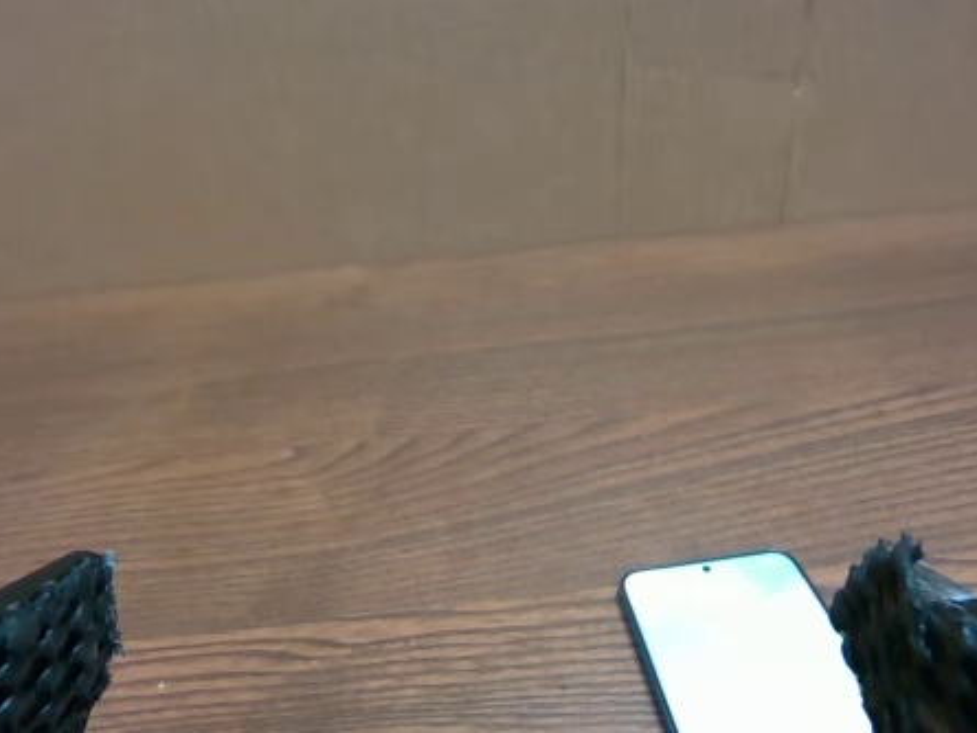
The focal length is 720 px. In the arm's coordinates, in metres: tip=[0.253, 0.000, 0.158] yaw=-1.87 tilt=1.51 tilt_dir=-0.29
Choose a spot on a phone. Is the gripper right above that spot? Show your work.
Phone: pixel (736, 637)
Spot straight below the gripper: below the picture
Error right in the picture ≈ 0.096 m
Error up in the picture ≈ 0.114 m
Picture right, in the arm's axes = (cos(yaw), sin(yaw)) = (cos(-1.87), sin(-1.87)) = (-0.295, -0.956)
Picture up, in the arm's axes = (-sin(yaw), cos(yaw)) = (0.956, -0.295)
Move = error right · picture right + error up · picture up = 0.096 · (-0.295, -0.956) + 0.114 · (0.956, -0.295) = (0.081, -0.125) m
Goal = tip + move = (0.253, 0.000) + (0.081, -0.125) = (0.334, -0.125) m
Distance to move = √(0.081² + (-0.125)²) = 0.149 m
Lined up (within 0.02 m)? 0.149 ≥ 0.02, so no
